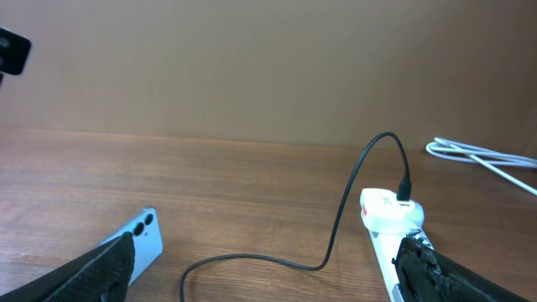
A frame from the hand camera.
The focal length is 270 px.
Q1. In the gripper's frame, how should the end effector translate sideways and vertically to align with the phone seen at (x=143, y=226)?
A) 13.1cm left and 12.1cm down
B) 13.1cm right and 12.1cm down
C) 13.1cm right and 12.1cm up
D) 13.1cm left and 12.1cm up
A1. A

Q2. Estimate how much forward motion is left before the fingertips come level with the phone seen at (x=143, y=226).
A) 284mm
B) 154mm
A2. B

